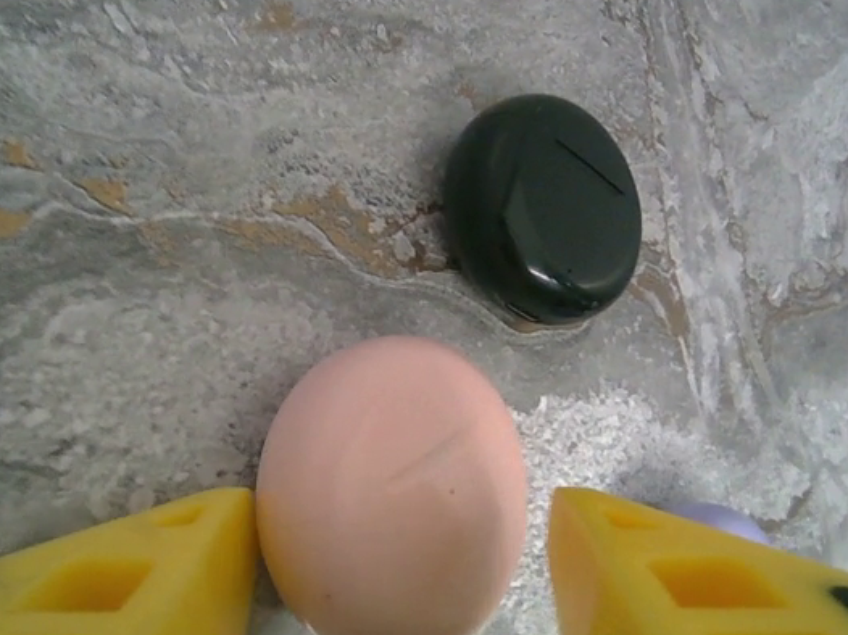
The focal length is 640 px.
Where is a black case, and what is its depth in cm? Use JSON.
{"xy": [544, 210], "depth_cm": 12.4}
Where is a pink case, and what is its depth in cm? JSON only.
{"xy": [392, 497], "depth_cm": 8.4}
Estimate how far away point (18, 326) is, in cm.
8.7
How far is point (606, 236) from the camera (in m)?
0.133
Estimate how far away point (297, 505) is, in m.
0.083
